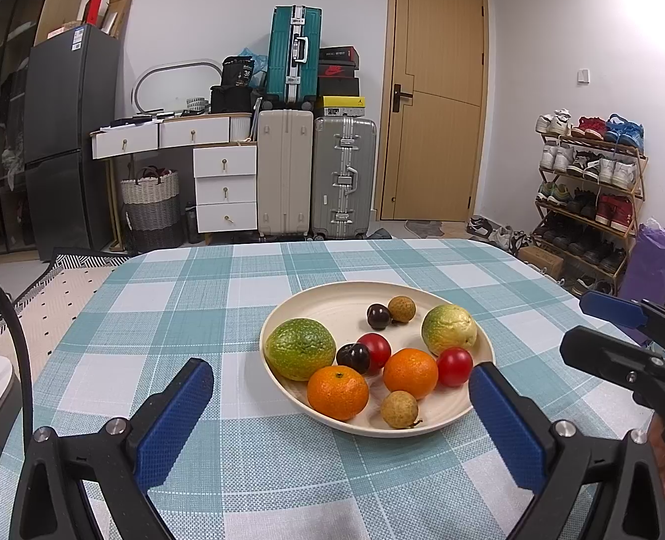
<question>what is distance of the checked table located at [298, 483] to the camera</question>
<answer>~0.18 m</answer>
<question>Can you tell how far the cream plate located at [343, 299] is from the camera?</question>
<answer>~0.39 m</answer>
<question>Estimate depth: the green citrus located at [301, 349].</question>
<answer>~0.24 m</answer>
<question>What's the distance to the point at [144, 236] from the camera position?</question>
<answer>~1.92 m</answer>
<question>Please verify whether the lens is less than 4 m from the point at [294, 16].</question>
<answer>yep</answer>
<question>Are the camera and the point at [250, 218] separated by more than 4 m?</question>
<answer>nope</answer>
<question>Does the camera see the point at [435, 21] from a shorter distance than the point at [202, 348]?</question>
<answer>nope</answer>
